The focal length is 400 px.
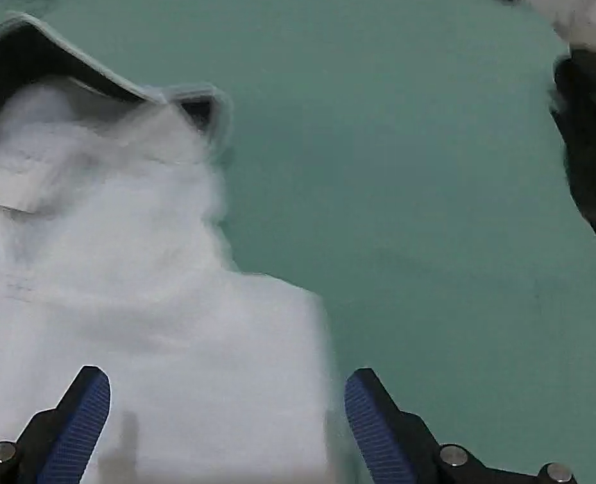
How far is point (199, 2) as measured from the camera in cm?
44.9

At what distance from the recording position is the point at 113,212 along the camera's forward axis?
190 millimetres

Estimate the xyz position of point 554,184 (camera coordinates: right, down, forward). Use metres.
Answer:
(0.218, -0.051, 0.279)

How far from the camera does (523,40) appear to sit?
0.555m

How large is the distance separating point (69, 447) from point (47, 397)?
0.254ft

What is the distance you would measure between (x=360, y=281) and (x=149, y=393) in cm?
11.2

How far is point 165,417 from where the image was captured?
131 millimetres

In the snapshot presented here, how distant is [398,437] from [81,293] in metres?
0.147

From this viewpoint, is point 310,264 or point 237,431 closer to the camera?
point 237,431

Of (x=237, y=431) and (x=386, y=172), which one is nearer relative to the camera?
(x=237, y=431)

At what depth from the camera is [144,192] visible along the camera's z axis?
0.650 feet

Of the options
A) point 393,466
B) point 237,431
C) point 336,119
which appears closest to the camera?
point 393,466

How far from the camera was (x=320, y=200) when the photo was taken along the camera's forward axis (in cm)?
22.6

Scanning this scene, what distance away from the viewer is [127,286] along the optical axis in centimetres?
16.4

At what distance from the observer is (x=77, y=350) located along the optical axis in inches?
5.61

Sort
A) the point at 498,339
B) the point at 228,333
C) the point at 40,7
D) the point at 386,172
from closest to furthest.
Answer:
the point at 228,333, the point at 498,339, the point at 386,172, the point at 40,7

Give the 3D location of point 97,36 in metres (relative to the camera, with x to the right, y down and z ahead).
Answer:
(-0.221, -0.248, 0.372)

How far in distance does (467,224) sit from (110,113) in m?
0.236

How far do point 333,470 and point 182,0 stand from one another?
0.562m

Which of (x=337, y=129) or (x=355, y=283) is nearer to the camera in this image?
(x=355, y=283)

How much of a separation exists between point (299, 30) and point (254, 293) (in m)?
0.346

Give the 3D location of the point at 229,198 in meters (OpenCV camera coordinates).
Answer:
(-0.038, -0.025, 0.219)

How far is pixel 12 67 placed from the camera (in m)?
0.206
